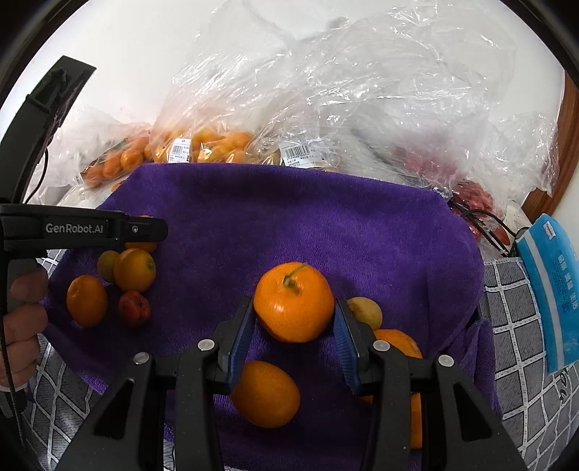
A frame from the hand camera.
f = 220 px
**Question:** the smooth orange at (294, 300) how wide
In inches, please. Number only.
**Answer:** 1.5

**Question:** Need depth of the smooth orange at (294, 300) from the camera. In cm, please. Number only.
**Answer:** 10.0

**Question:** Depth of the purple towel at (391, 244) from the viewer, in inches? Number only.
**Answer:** 6.9

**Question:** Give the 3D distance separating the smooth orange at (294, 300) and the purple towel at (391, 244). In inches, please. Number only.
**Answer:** 4.4

